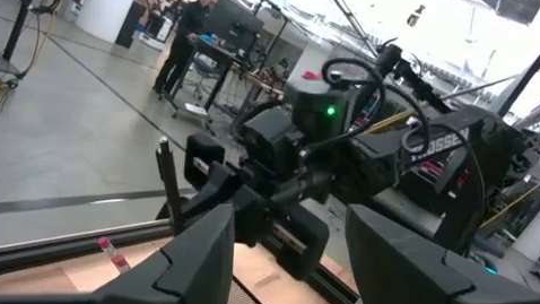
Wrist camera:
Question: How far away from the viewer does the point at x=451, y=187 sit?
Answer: 106.2 cm

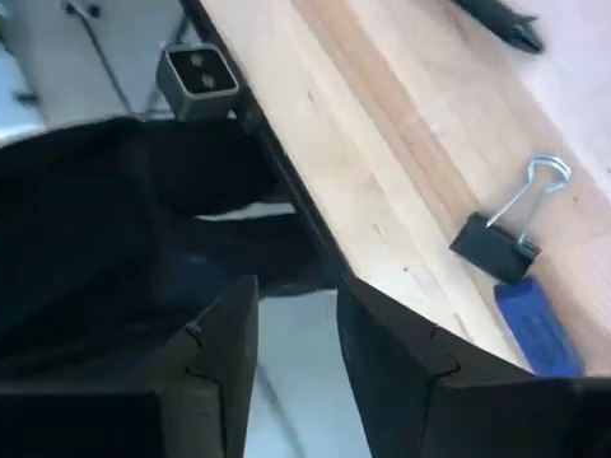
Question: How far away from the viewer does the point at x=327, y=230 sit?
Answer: 28.4 cm

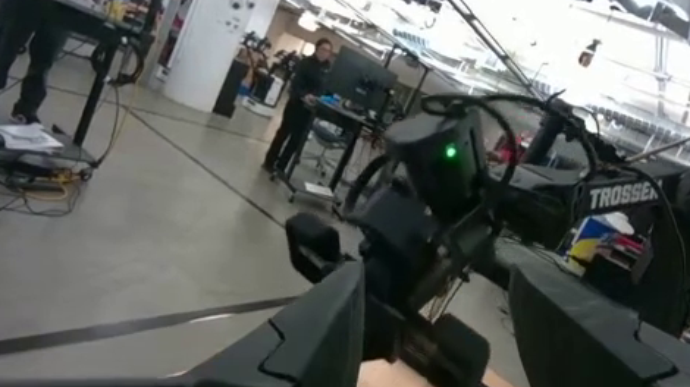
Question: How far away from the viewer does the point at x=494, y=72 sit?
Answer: 495.5 cm

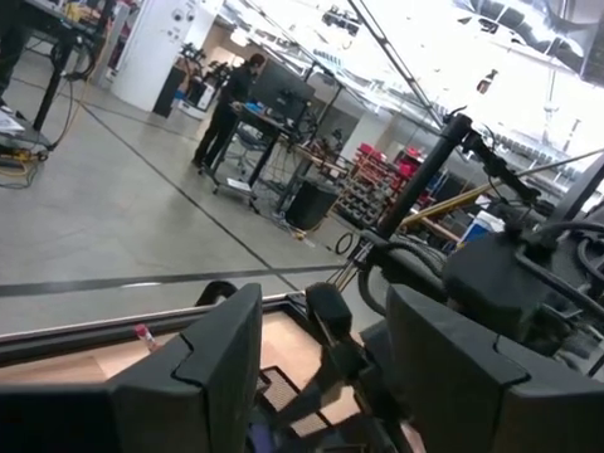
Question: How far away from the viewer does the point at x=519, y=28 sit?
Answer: 358.8 cm

